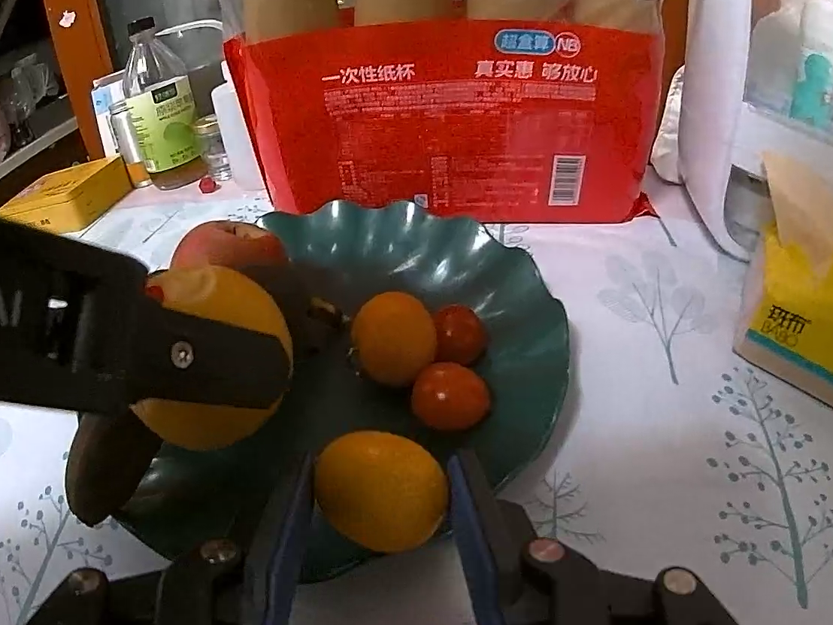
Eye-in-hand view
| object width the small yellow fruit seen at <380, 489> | 0.036 m |
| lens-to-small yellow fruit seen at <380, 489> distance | 0.107 m |
